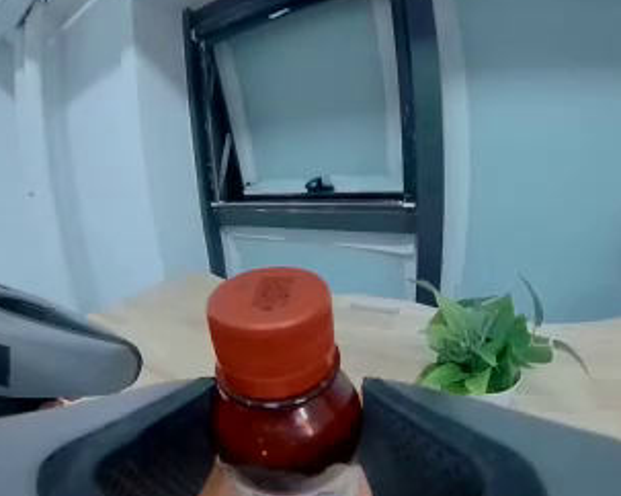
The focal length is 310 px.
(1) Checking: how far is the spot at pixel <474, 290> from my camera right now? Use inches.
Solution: Around 38.9 in.
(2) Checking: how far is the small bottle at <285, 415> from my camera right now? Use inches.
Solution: Around 3.0 in.
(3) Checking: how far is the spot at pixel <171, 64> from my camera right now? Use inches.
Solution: Around 41.8 in.
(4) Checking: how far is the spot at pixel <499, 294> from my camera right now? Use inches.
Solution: Around 37.6 in.
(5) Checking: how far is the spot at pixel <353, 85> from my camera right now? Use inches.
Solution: Around 41.2 in.
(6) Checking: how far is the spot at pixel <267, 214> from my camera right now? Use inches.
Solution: Around 47.5 in.
